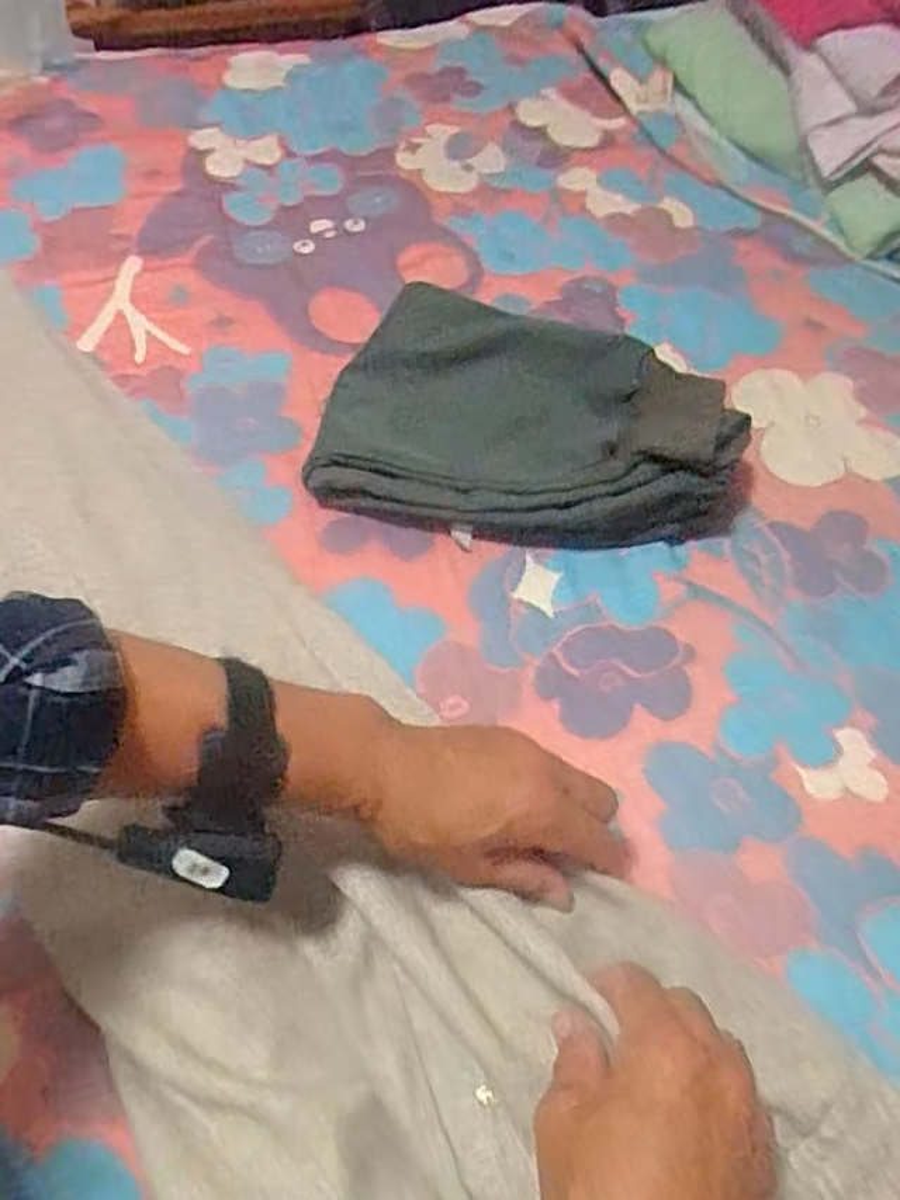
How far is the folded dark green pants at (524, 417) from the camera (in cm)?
61.1
